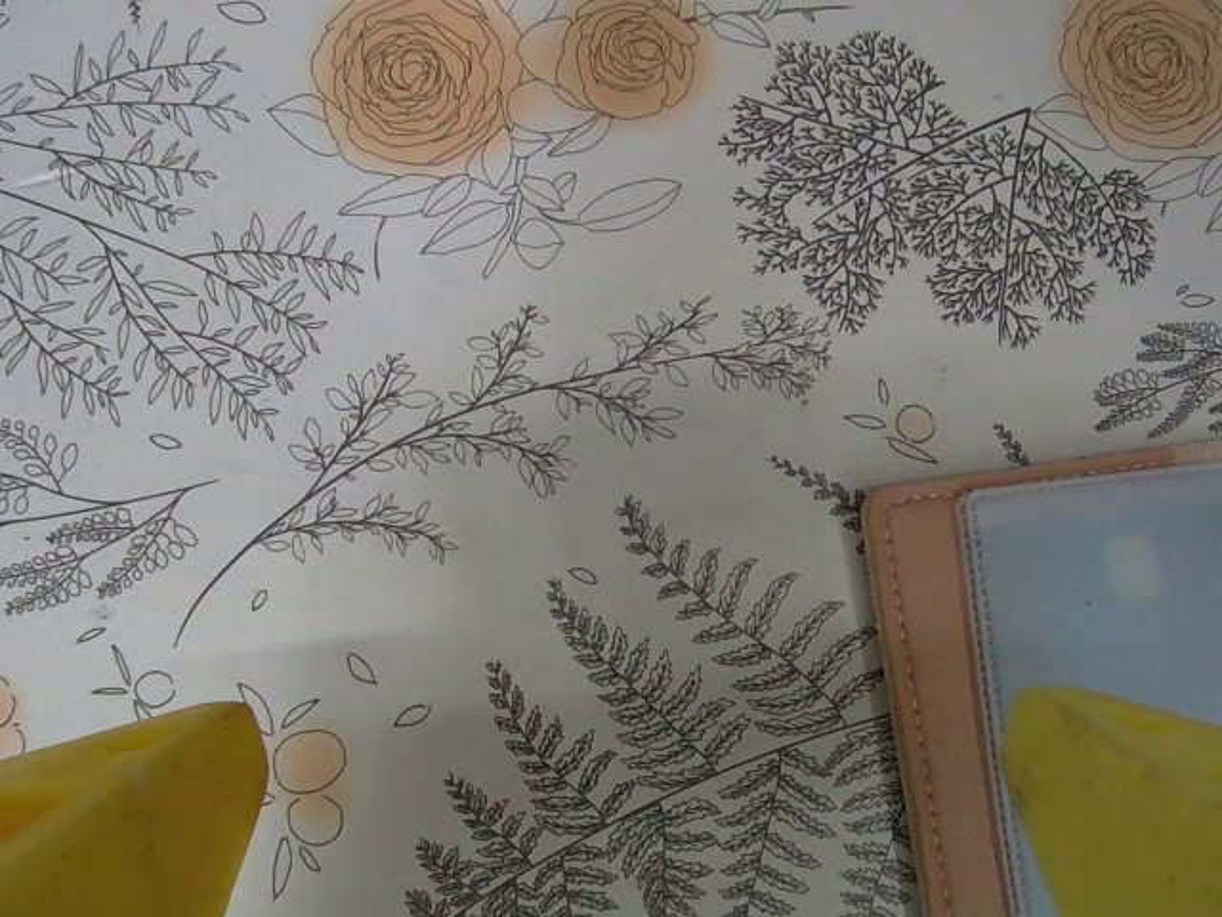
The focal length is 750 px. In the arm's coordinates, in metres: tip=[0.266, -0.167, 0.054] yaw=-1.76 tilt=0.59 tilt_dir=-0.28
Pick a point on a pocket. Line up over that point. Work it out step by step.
Pocket: pixel (1089, 612)
Going straight down, the gripper lands at: (617, 681)
Offset right in the picture: about 0.083 m
Offset up in the picture: about 0.011 m
Picture right, in the arm's axes = (cos(yaw), sin(yaw)) = (cos(-1.76), sin(-1.76)) = (-0.188, -0.982)
Picture up, in the arm's axes = (-sin(yaw), cos(yaw)) = (0.982, -0.188)
Move = offset right * picture right + offset up * picture up = 0.083 * (-0.188, -0.982) + 0.011 * (0.982, -0.188) = (-0.005, -0.084) m
New position = tip + move = (0.266, -0.167) + (-0.005, -0.084) = (0.261, -0.251) m
Distance to move = sqrt((-0.005)^2 + (-0.084)^2) = 0.084 m
Lined up to begin with (within 0.02 m)? 0.084 >= 0.02, so no
